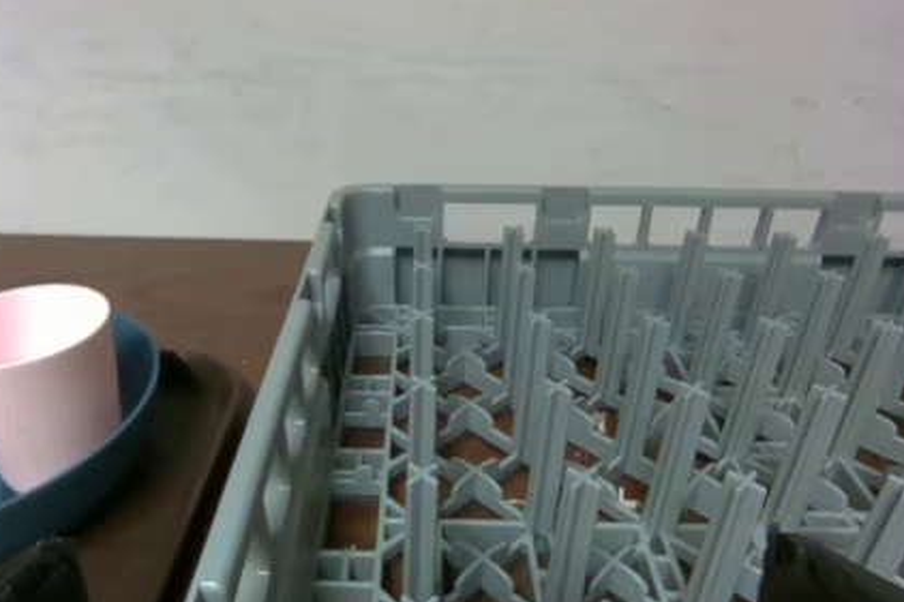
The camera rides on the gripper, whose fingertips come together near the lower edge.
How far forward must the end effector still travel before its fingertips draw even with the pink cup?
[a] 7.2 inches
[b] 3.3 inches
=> a
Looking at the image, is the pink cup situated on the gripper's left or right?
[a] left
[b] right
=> a
